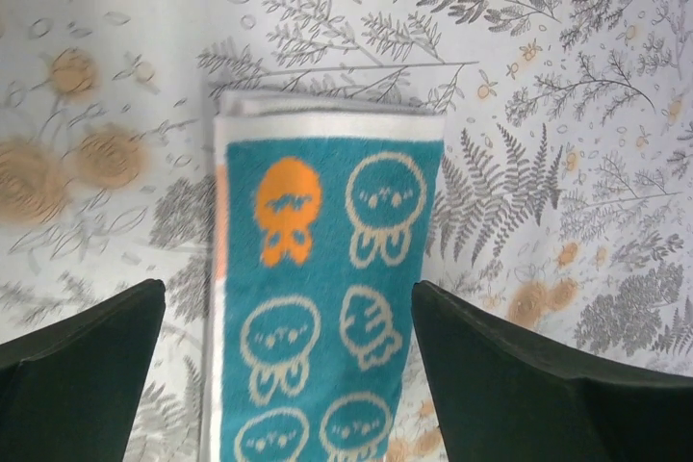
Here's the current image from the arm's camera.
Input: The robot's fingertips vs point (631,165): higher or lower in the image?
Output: Lower
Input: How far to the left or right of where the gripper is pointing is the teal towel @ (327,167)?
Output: 2.0 centimeters right
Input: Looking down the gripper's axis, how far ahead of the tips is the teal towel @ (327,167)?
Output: Around 9.2 centimeters
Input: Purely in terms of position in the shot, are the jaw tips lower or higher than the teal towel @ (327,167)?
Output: Lower
